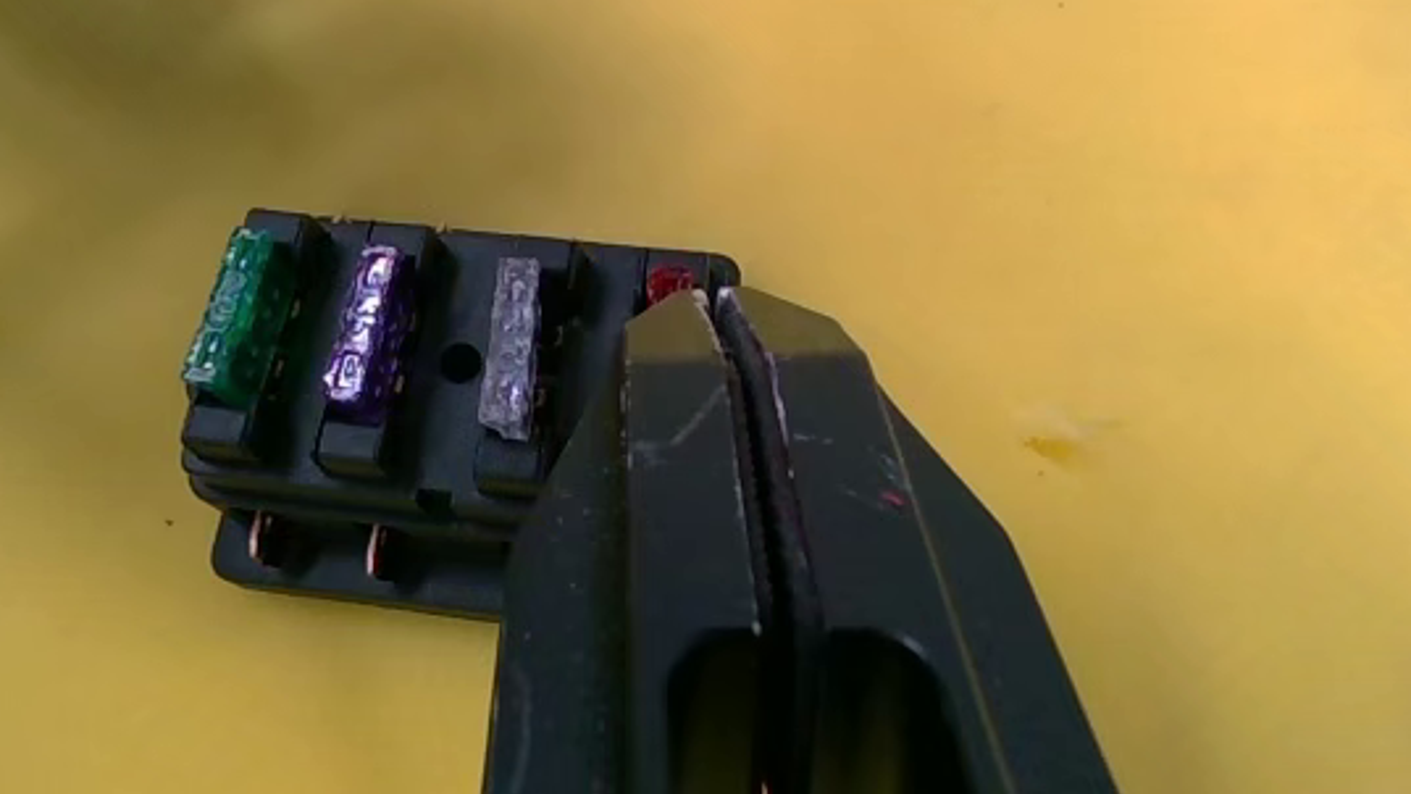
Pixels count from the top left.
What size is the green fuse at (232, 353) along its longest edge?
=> Around 2.1 cm long.
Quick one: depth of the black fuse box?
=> It's roughly 12.7 cm from the lens.
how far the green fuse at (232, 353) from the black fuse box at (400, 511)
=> I'd say 2.8 cm.
